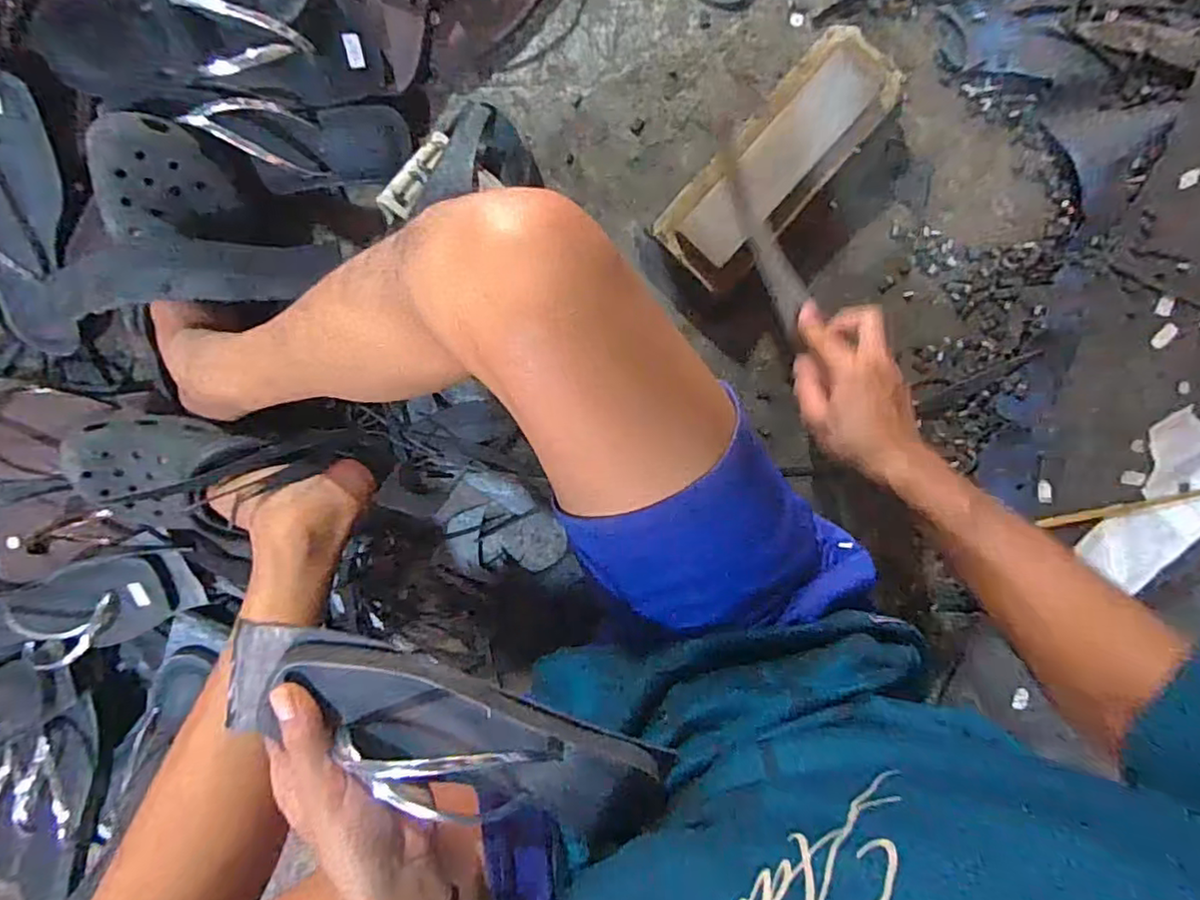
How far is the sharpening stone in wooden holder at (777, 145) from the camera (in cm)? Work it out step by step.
Edges: (878, 49), (683, 268)
Real size: about 25.8 cm
Size in the image = sqrt((878 - 683)^2 + (268 - 49)^2) = 293 px
Focal length: about 610 px
Depth = focal length * real size / size in the image = 610 * 25.8 / 293 = 53.7 cm
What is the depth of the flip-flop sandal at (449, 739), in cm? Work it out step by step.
Edges: (231, 646), (659, 815)
Real size: about 26.5 cm
Size in the image = sqrt((659 - 231)^2 + (815 - 646)^2) = 460 px
Depth = focal length * real size / size in the image = 610 * 26.5 / 460 = 35.1 cm
